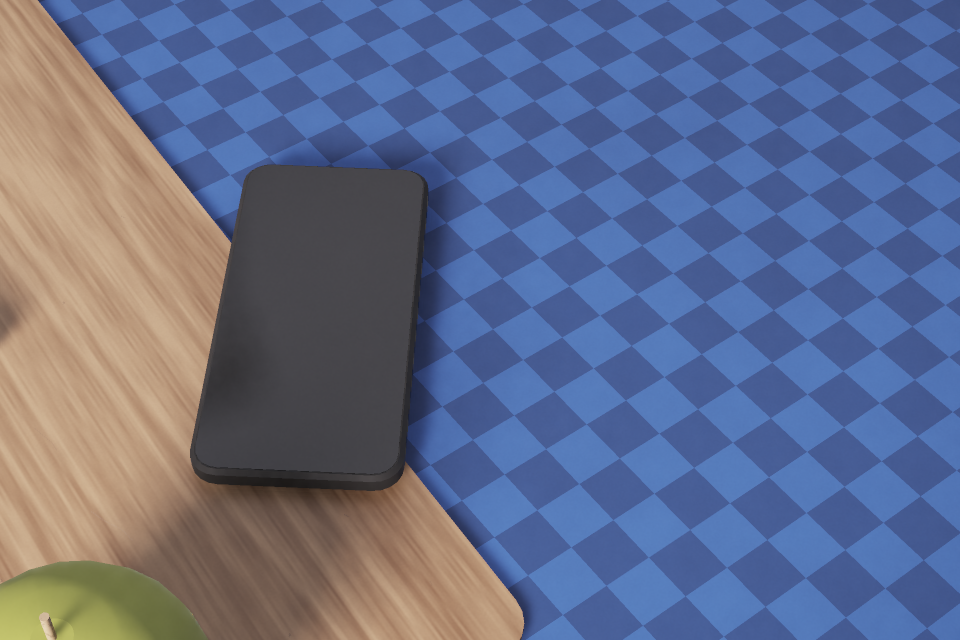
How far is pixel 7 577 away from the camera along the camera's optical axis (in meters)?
0.487

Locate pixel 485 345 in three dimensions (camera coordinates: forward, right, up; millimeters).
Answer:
(555, 2, -9)

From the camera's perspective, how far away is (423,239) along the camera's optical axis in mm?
576

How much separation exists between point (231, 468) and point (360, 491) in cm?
4.2

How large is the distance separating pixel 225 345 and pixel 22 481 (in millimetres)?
81

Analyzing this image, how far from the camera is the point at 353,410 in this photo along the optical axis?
1.711 ft

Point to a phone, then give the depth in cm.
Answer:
[315, 331], 54.4 cm

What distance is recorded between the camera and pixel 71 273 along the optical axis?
0.571 meters

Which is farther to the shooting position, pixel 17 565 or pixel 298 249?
pixel 298 249

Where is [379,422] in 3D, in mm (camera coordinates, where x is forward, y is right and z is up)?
(518, -33, -34)

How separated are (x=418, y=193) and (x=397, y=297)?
53 millimetres

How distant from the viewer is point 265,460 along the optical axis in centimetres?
50.8

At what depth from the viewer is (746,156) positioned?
0.621 meters

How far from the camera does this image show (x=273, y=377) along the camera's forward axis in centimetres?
53.0

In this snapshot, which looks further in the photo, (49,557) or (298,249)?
(298,249)

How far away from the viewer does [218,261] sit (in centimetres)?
57.6

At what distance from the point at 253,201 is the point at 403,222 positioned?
5.7 cm
